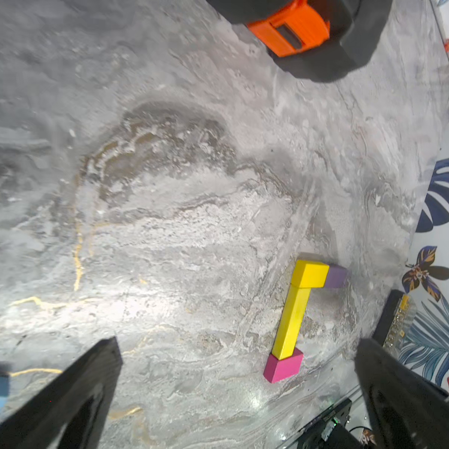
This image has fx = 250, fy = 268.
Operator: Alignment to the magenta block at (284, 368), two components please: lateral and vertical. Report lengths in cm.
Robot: 6.0 cm to the right, 22.5 cm down
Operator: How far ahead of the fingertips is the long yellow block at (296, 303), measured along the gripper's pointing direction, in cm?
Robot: 16.8 cm
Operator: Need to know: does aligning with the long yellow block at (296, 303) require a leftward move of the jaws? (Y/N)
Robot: N
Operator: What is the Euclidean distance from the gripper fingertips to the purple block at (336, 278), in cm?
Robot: 30.8 cm
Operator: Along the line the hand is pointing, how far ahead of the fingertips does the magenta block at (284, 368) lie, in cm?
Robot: 14.2 cm
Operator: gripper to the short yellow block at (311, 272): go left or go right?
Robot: Right
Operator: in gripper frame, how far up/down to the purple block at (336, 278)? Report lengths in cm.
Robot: 15.5 cm down
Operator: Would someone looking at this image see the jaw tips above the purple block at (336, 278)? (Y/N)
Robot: N
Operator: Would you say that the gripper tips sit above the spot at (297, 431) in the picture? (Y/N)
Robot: Y
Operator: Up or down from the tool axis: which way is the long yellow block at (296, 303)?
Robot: Down
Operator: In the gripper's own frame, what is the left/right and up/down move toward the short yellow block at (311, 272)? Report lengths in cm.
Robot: 9.4 cm to the right, 11.7 cm down
